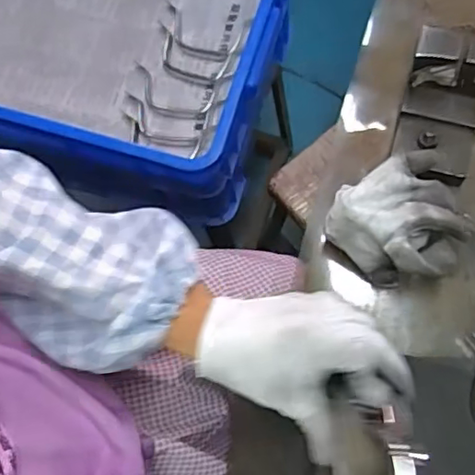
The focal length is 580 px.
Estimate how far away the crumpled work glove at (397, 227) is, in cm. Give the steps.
Opposite edges: (327, 242), (447, 186)
Real span ≈ 9.9 cm
Apparent span = √((447 − 327)² + (242 − 186)²) = 132 px
Distance = focal length × real span / apparent span = 580 × 9.9 / 132 = 43.5 cm
